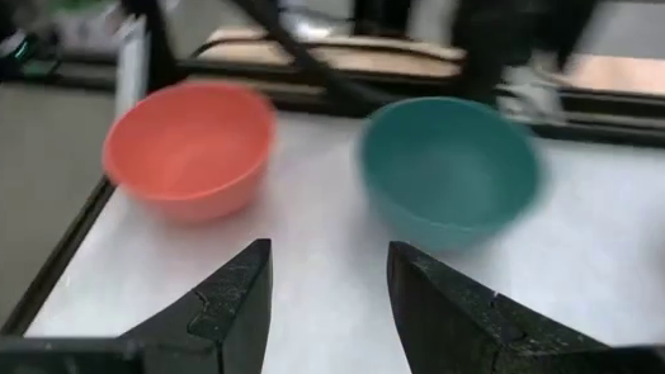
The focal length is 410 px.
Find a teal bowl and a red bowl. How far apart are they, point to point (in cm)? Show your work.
Teal bowl: at (448, 165), depth ≈ 39.9 cm
Red bowl: at (187, 147), depth ≈ 43.5 cm
Gap across the image ≈ 26.4 cm
Depth gap = 43.5 - 39.9 = 3.6 cm
Straight-line distance = sqrt(gap across the image^2 + depth gap^2) = sqrt(26.4^2 + 3.6^2) = 26.6 cm
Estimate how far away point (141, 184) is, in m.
0.386
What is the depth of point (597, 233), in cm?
36.7
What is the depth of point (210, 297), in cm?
7.3
